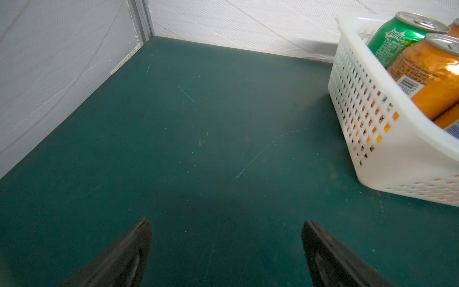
Along the gripper's pointing direction, the green can seen at [407, 28] lies ahead of the fingertips by 15.1 cm.
Depth aside, aligning with the green can seen at [407, 28] needs a move of 20.4 cm right and 11.1 cm up.
Relative to where the gripper currently aims, the white perforated basket seen at [404, 152] lies 14.8 cm right and 1.8 cm up.
